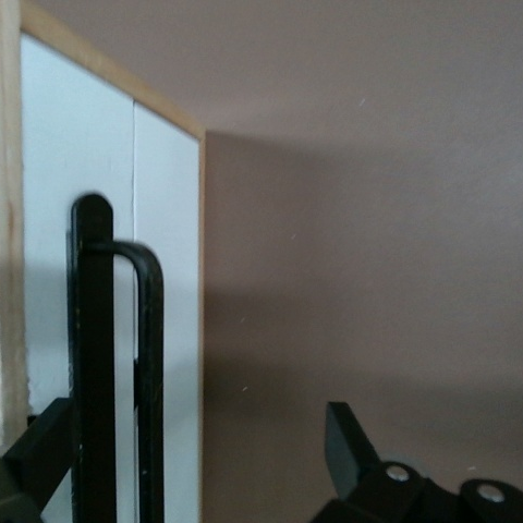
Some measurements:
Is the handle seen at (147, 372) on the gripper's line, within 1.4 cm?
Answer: No
